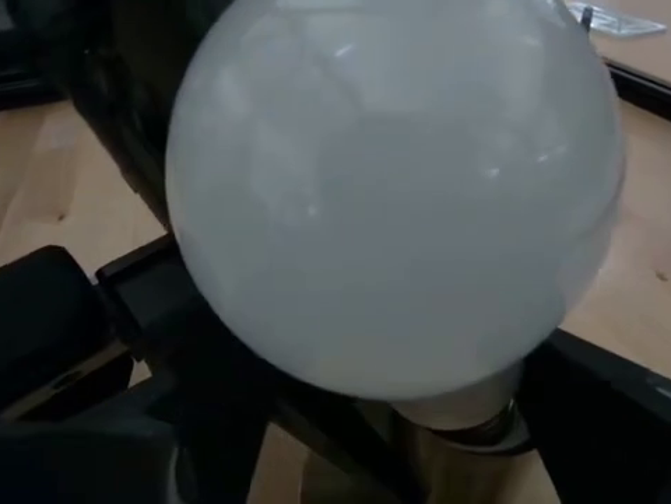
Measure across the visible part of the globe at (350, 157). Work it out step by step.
Real size ≈ 6.0 cm
Edges: (181, 87), (602, 262)
Size in the image = √((602 - 181)² + (262 - 87)²) = 456 px
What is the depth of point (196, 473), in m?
0.066
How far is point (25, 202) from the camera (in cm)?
32.2
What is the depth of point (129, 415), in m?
0.060
